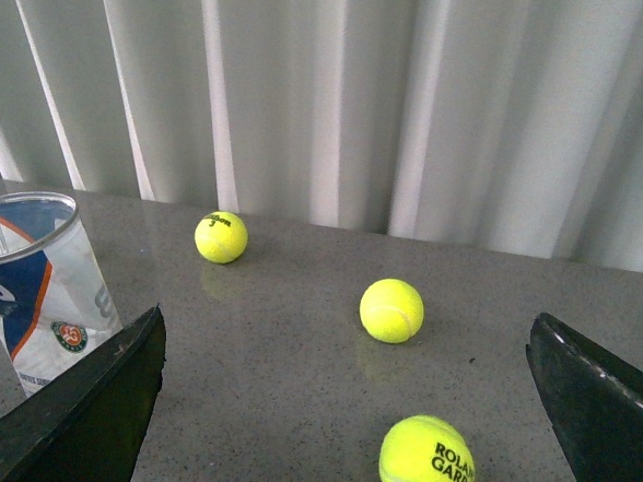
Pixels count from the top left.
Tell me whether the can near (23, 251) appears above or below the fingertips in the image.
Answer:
Above
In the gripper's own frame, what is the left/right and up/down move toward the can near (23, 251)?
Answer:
Left 17.7 centimeters, then down 7.4 centimeters
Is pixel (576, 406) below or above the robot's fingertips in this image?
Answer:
Below
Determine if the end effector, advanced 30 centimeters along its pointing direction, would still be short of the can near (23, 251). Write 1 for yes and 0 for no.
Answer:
0
